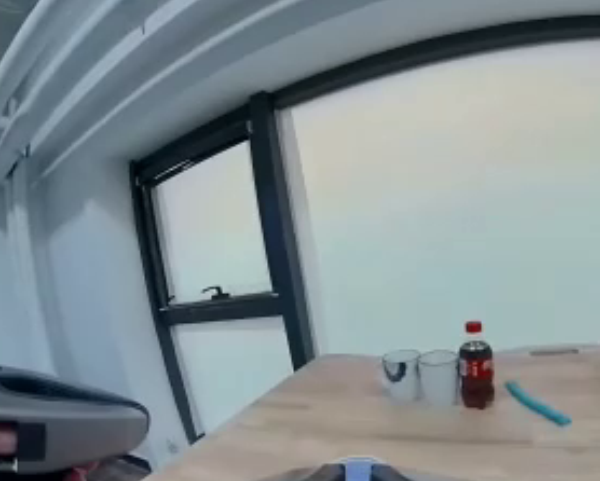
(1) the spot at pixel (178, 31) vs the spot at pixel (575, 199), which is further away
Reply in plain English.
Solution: Probably the spot at pixel (178, 31).
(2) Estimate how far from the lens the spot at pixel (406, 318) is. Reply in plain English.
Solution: Depth: 1.161 m.
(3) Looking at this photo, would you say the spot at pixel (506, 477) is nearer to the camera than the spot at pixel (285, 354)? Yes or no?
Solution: yes
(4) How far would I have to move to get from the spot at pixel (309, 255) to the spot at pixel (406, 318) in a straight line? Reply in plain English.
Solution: I get 0.476 m.
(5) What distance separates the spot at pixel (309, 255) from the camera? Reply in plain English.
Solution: 1.368 m from the camera.
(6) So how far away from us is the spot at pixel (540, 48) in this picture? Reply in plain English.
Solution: 0.929 m from the camera.
